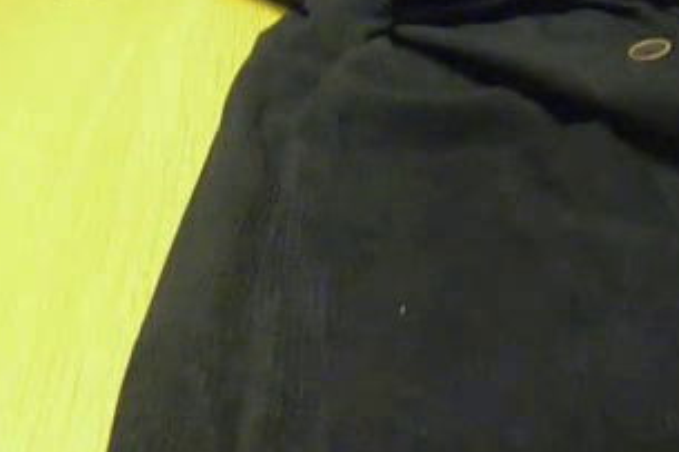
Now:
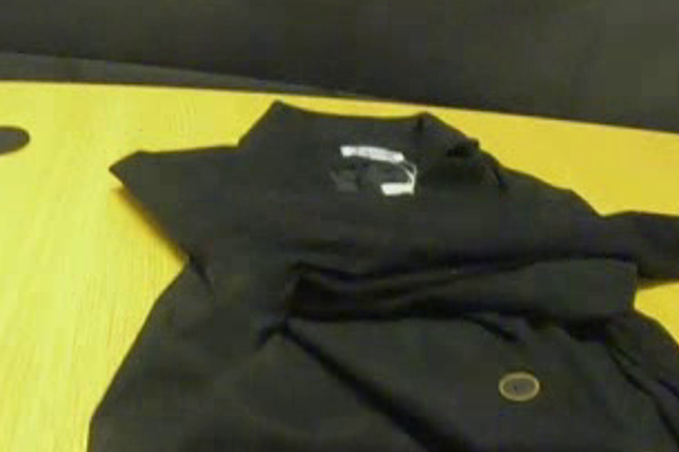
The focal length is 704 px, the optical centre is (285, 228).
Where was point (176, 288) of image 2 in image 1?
[278, 26]
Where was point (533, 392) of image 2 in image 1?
[665, 52]
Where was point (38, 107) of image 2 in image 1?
out of view
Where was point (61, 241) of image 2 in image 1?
[166, 24]
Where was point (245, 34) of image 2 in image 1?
out of view
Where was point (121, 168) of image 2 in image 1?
out of view
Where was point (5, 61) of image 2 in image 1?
out of view
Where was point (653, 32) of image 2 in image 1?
out of view
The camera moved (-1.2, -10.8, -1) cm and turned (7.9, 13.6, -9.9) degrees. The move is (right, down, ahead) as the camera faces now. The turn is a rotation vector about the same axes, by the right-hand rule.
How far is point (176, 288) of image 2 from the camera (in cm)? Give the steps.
Same point in image 1: (278, 26)
Lens distortion: too large to triangulate
Depth by eye: about 35.0 cm
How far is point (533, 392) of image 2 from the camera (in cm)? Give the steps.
Same point in image 1: (665, 52)
Lens distortion: too large to triangulate
Depth by eye: about 30.3 cm
